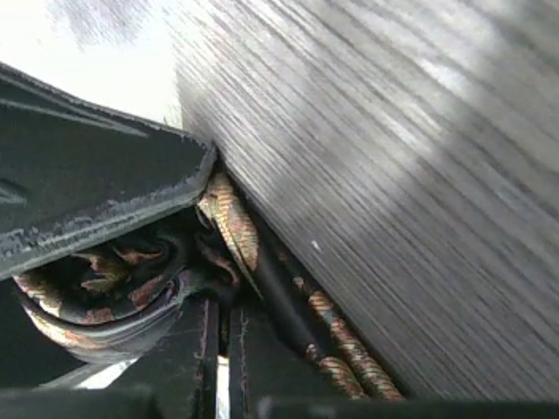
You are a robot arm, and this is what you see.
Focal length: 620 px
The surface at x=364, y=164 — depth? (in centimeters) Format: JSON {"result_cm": 8.1}
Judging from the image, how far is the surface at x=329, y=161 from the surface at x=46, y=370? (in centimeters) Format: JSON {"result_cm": 10.7}
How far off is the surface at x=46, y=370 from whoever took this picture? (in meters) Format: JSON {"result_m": 0.156}
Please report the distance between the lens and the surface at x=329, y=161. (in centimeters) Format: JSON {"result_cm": 8.8}
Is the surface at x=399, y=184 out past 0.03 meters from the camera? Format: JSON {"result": true}
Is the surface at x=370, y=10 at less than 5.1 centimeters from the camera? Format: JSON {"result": false}
